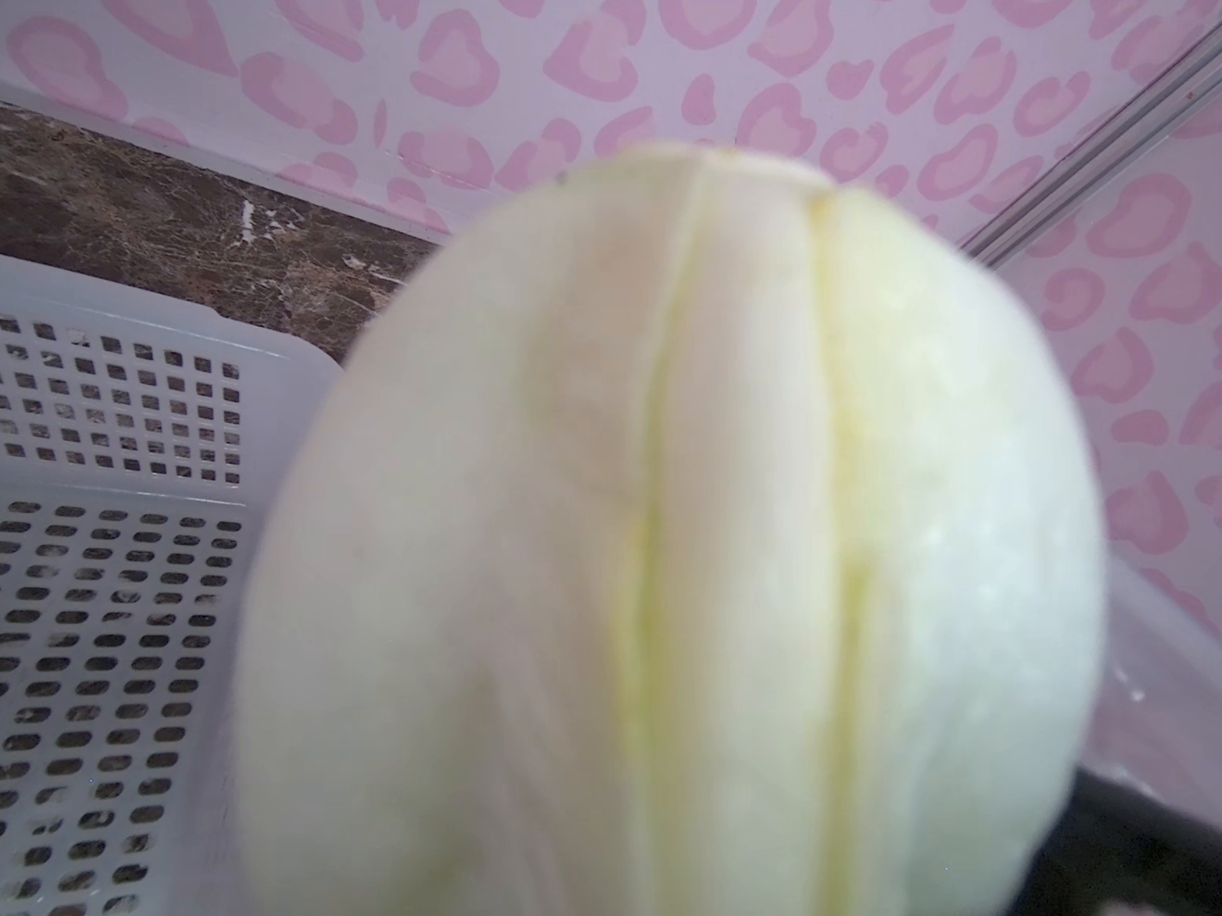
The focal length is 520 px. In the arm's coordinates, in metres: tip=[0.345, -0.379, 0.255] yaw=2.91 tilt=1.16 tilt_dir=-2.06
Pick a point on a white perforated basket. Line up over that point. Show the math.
White perforated basket: at (108, 415)
Spot straight below the gripper: (387, 821)
Gap right in the picture: about -0.165 m
Gap up in the picture: about 0.144 m
Picture right, in the arm's axes = (cos(yaw), sin(yaw)) = (cos(2.91), sin(2.91)) = (-0.973, 0.230)
Picture up, in the arm's axes = (-sin(yaw), cos(yaw)) = (-0.230, -0.973)
Move = gap right * picture right + gap up * picture up = -0.165 * (-0.973, 0.230) + 0.144 * (-0.230, -0.973) = (0.127, -0.178) m
Goal = tip + move = (0.345, -0.379) + (0.127, -0.178) = (0.472, -0.557) m
Distance to move = sqrt(0.127^2 + (-0.178)^2) = 0.219 m
Lined up before the move (within 0.02 m)? 0.219 >= 0.02, so no
